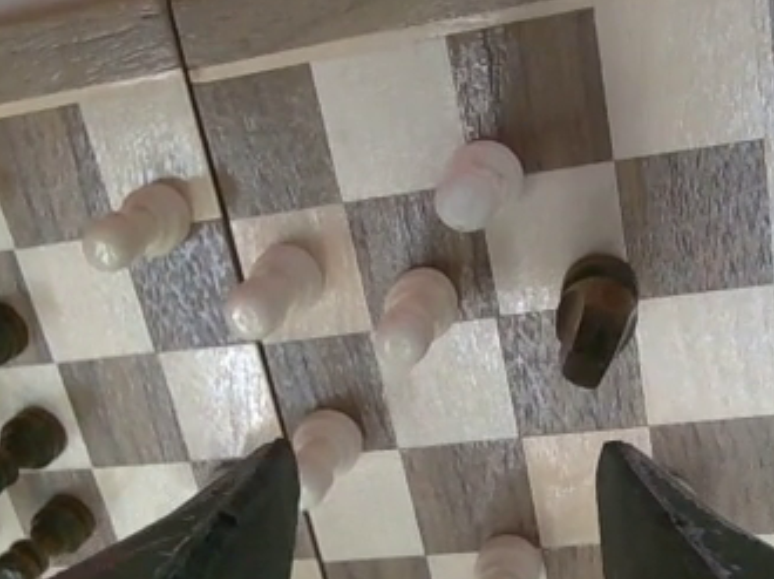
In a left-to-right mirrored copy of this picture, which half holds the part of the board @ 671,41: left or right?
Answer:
left
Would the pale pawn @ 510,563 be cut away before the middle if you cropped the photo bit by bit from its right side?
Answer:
yes
